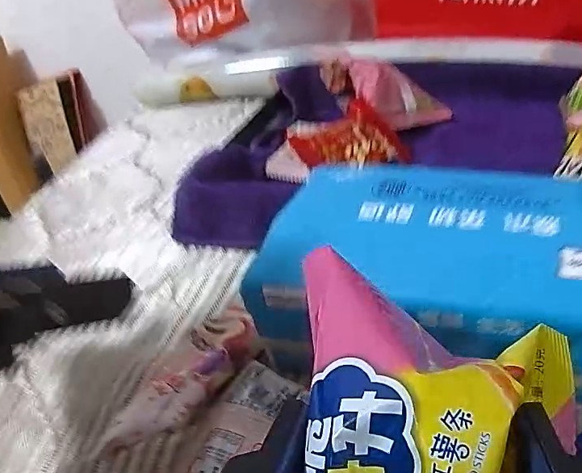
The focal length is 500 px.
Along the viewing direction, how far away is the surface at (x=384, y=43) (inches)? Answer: 16.6 inches
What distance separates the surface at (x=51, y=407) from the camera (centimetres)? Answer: 23.6 centimetres
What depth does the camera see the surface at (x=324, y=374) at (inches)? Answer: 3.8 inches
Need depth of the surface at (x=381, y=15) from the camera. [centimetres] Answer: 45.6 centimetres
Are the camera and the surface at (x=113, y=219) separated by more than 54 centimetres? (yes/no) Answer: no
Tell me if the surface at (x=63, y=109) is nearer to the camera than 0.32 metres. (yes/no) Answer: no
